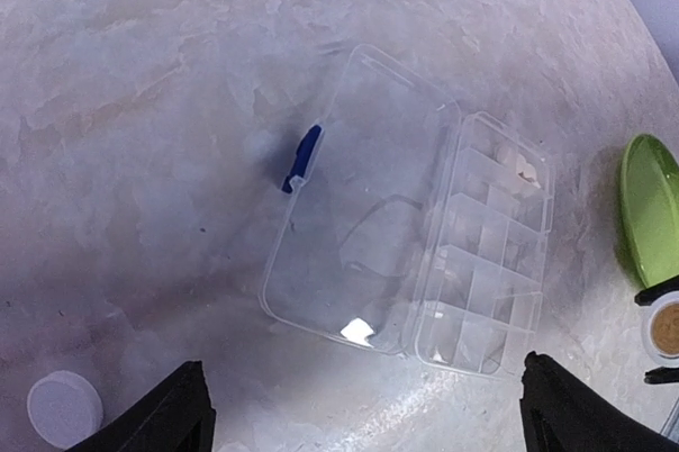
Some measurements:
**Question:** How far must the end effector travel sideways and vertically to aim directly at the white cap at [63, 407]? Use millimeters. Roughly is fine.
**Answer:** 107 mm to the left / 26 mm down

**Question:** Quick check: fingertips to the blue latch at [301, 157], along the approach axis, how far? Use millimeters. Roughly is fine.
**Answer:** approx. 93 mm

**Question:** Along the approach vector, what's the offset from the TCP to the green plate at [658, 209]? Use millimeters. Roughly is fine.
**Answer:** approx. 180 mm

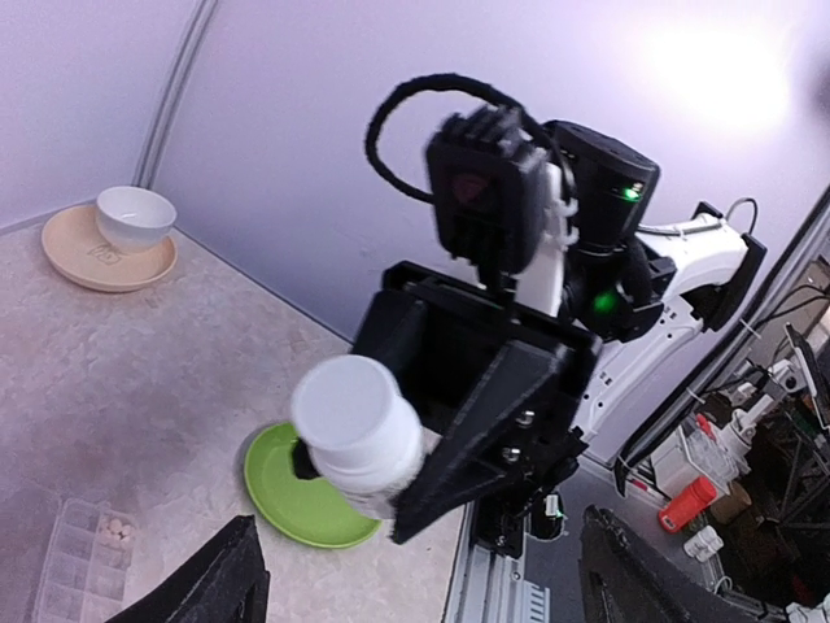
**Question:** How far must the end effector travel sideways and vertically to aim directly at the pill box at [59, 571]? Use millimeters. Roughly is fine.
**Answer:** 267 mm to the left / 187 mm down

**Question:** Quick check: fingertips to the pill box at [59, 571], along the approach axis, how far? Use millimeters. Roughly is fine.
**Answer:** approx. 59 mm

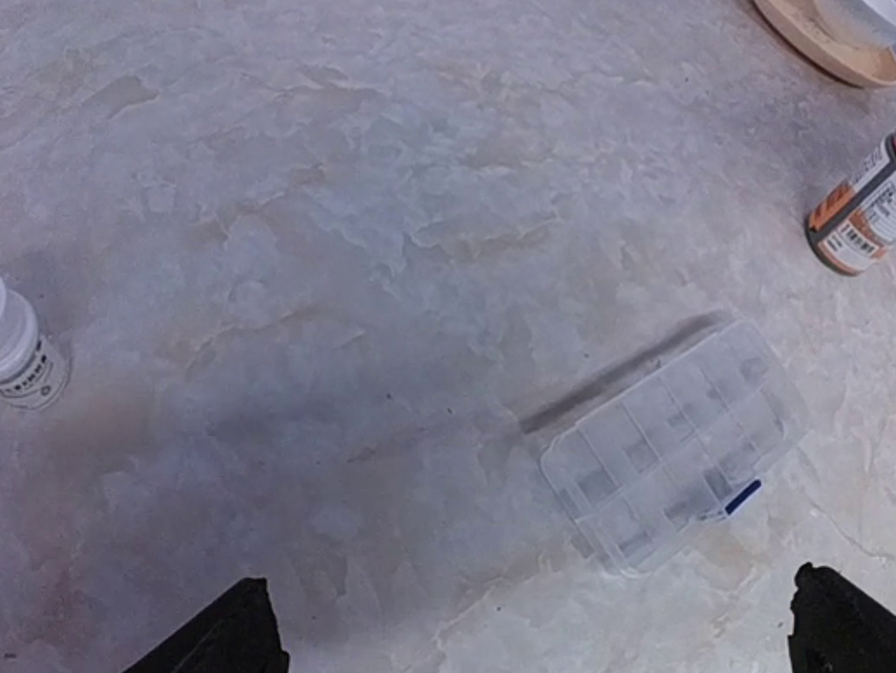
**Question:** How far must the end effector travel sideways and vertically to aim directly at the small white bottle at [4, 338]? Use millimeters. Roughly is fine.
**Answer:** 169 mm to the left / 15 mm up

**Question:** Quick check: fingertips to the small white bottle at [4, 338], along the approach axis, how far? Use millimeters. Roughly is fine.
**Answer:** approx. 66 mm

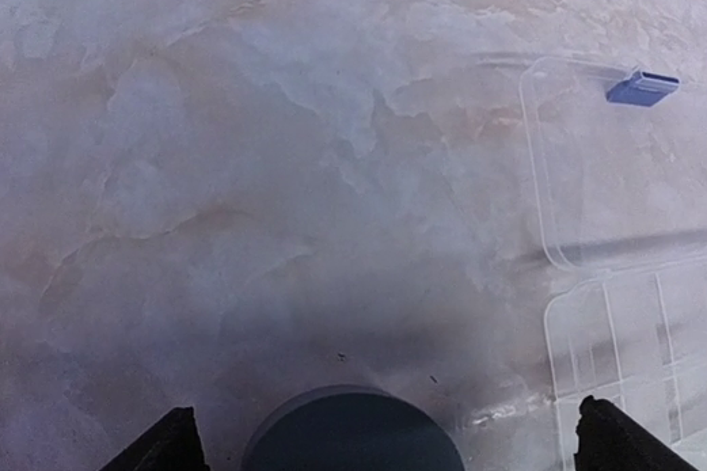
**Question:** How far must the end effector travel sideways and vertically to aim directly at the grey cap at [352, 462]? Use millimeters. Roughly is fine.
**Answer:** 8 mm to the left / 0 mm down

